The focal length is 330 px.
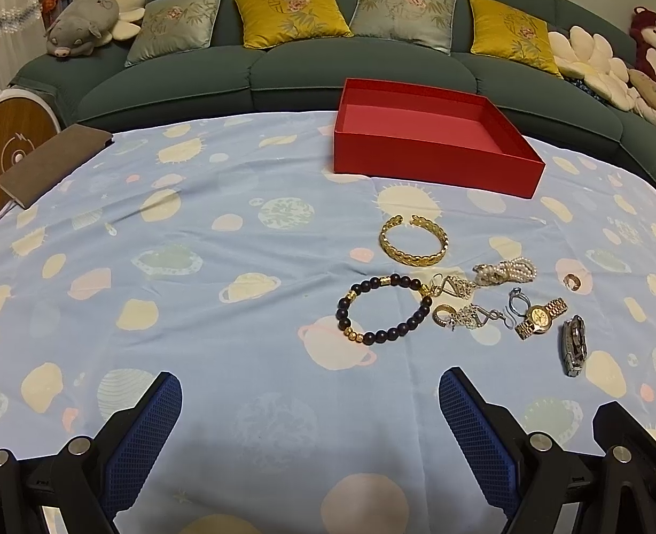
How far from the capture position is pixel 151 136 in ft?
1.475

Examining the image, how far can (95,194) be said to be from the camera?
1.123 feet

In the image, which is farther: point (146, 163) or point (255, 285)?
point (146, 163)

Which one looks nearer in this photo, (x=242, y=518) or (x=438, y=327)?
(x=242, y=518)

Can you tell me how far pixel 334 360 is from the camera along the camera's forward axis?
20.1 centimetres

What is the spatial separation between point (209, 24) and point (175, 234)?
1274mm

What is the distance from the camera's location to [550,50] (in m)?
0.976

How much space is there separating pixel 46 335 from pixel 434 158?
404mm

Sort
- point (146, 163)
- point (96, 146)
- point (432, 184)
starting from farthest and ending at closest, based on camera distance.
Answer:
point (96, 146) > point (146, 163) > point (432, 184)

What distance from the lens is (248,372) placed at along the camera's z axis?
0.635 feet

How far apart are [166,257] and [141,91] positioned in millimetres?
976

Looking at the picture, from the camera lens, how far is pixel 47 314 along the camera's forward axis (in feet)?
0.704

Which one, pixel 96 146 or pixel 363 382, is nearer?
pixel 363 382

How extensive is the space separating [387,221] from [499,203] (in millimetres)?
141

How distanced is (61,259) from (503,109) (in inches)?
44.83

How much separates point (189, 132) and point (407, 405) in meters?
0.468

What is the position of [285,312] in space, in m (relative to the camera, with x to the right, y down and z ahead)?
(-0.029, 0.031, 0.226)

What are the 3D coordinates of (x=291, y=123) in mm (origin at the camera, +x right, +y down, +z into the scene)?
(-50, -207, 447)

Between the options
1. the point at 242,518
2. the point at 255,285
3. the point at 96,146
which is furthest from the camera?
the point at 96,146

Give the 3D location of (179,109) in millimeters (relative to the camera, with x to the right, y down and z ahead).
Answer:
(-471, -515, 907)

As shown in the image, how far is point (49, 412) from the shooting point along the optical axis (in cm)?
15.5

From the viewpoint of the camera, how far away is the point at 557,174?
0.388 m

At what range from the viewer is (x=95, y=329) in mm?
208
